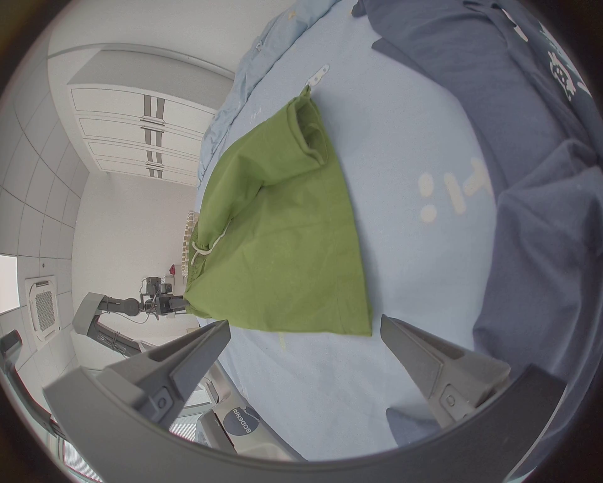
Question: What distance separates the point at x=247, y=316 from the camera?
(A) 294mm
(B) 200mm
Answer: (B)

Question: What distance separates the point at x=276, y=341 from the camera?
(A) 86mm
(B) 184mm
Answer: (B)

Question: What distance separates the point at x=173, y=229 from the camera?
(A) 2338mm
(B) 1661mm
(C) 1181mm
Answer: (A)

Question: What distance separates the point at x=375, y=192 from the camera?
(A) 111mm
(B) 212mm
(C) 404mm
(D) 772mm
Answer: (A)

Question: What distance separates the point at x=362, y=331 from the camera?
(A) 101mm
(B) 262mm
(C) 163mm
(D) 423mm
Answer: (A)

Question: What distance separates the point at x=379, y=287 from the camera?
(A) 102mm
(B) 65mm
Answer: (A)

